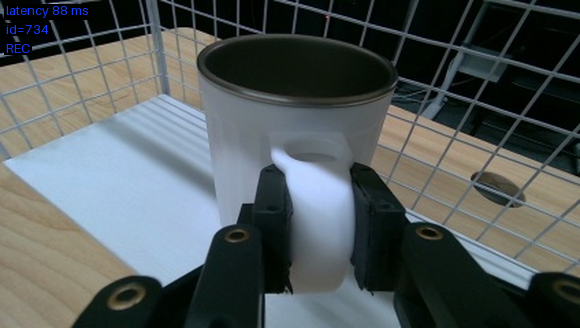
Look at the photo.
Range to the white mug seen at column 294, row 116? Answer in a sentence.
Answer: Looking through the camera, the white mug seen at column 294, row 116 is about 3.3in away.
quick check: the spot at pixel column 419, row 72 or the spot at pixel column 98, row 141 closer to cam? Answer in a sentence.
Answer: Checking the spot at pixel column 419, row 72 against the spot at pixel column 98, row 141, the one with less depth is the spot at pixel column 98, row 141.
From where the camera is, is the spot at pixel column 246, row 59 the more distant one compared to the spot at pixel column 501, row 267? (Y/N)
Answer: N
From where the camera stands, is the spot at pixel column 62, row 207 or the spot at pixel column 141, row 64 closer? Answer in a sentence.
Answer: Depth-wise, of the spot at pixel column 62, row 207 and the spot at pixel column 141, row 64, the nearer is the spot at pixel column 62, row 207.
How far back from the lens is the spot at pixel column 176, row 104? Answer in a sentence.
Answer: The image puts the spot at pixel column 176, row 104 at a depth of 12.3in.
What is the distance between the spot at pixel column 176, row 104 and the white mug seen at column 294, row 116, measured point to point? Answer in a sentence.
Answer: Measured in 3D, the distance from the spot at pixel column 176, row 104 to the white mug seen at column 294, row 116 is 10.4in.
